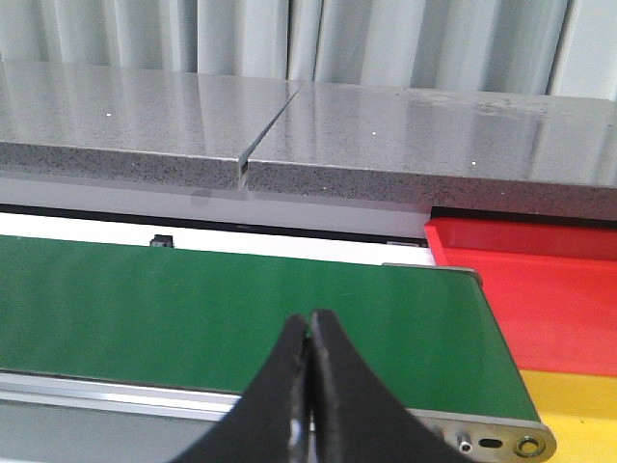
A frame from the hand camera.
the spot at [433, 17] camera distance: 105.0 cm.
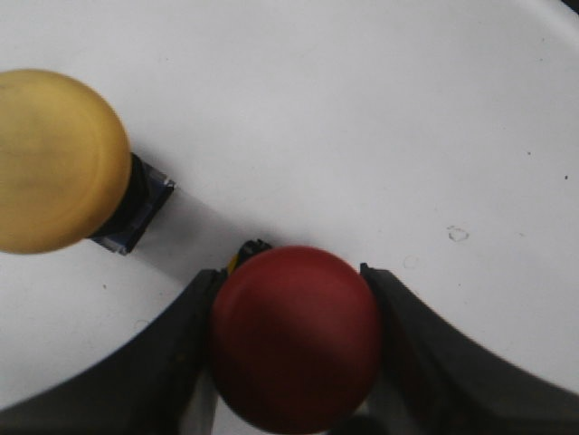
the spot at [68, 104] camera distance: 9.2 cm.
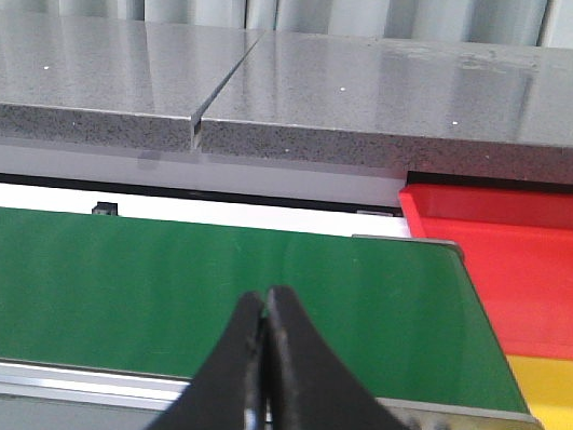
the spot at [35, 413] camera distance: 27.4 cm.
